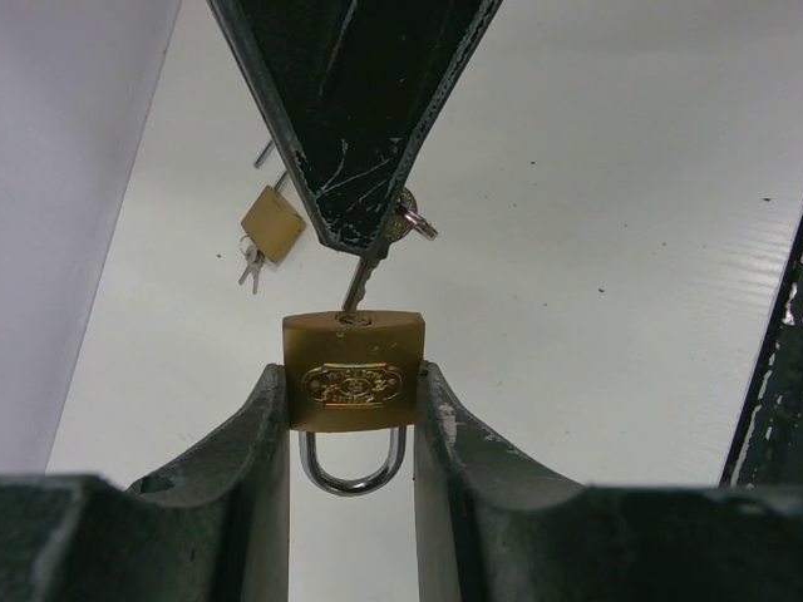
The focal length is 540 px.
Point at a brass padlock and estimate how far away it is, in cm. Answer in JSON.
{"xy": [350, 350], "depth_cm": 13.6}
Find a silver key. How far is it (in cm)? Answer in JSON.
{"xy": [255, 256], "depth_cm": 55.3}
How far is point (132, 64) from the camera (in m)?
0.708
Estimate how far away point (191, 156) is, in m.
0.646
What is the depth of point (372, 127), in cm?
11.1
